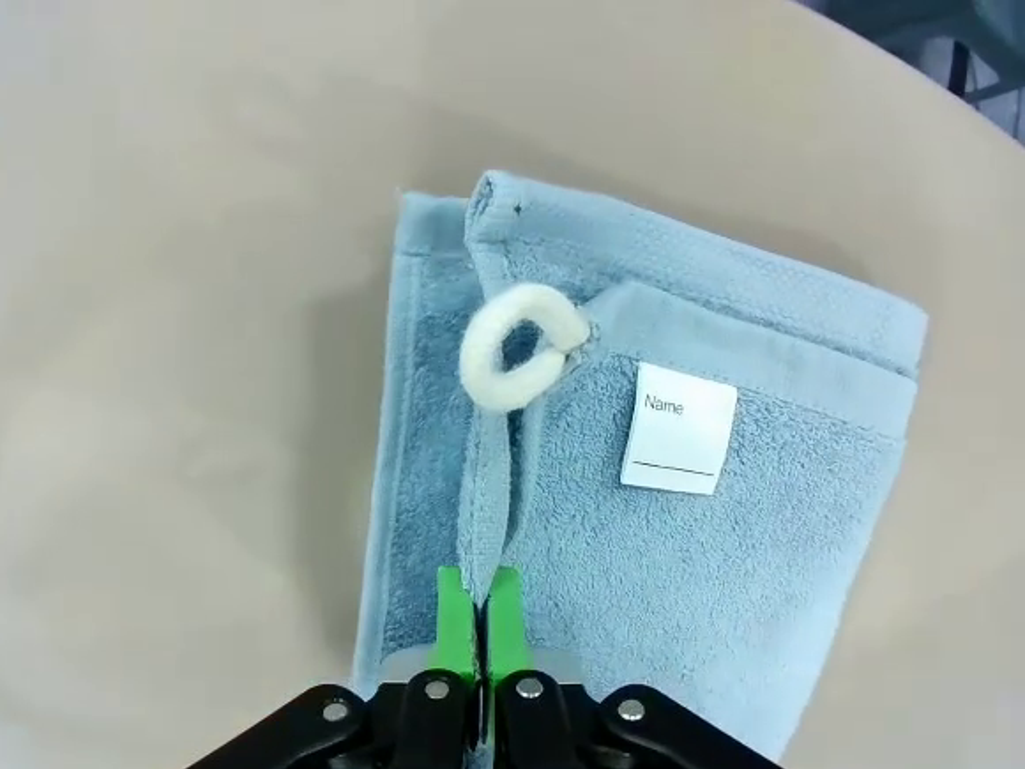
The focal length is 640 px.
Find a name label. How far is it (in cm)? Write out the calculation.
Position in the image: (677, 428)
Endpoints: (671, 490), (688, 374)
Size in the image = √((688 - 671)² + (490 - 374)²) = 117 px
True size ≈ 3.1 cm
Distance = focal length × true size / size in the image = 640 × 3.1 / 117 = 17.0 cm
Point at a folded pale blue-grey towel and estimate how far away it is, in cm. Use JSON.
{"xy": [707, 584], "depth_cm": 17.4}
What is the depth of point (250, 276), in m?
0.17
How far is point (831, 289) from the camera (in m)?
0.15
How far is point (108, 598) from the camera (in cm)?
19.9
